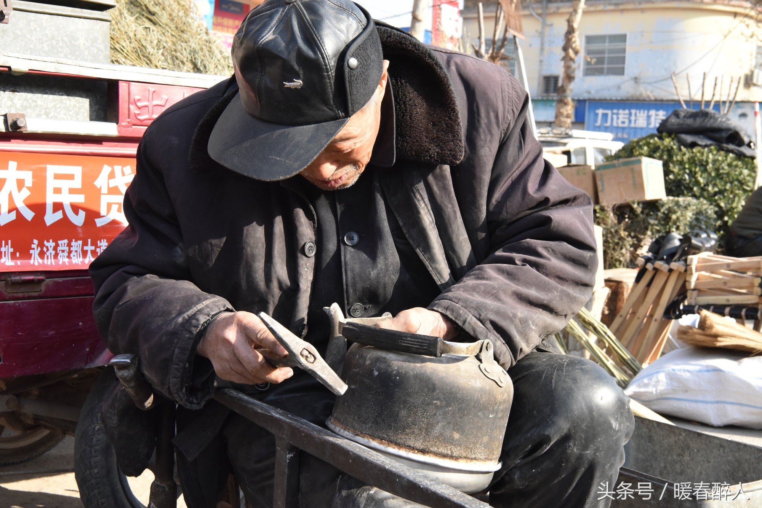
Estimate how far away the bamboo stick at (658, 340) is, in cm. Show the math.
Endpoints: (670, 319), (648, 362)
Real size ≈ 28.5 cm
Apparent size = √((670 - 648)² + (362 - 319)²) = 48 px
Focal length ≈ 670 px
Distance = focal length × real size / apparent size = 670 × 28.5 / 48 = 397.8 cm
